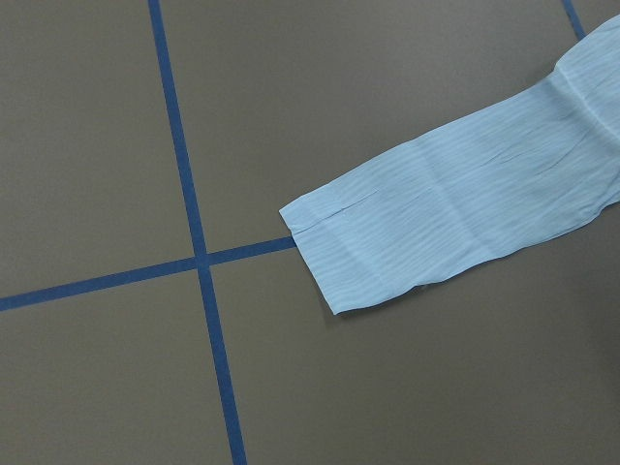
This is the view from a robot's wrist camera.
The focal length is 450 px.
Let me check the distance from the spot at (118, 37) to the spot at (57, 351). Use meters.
Just about 0.276m.
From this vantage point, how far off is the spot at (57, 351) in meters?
The depth is 0.341m.
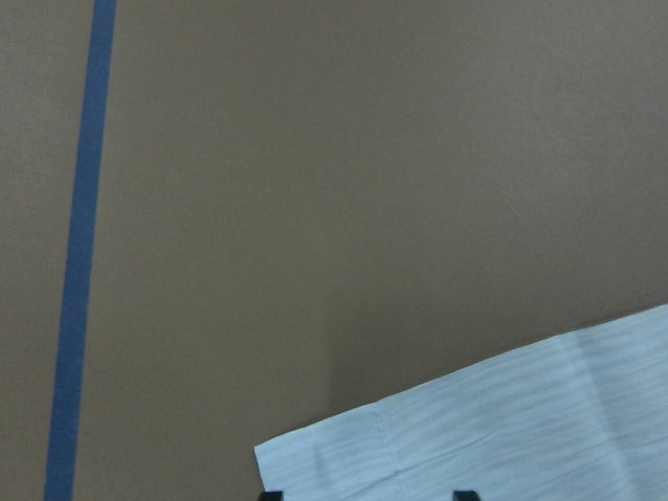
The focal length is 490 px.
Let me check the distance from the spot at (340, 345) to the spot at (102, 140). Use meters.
Just about 0.134m.
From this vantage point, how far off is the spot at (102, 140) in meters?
The depth is 0.210m.
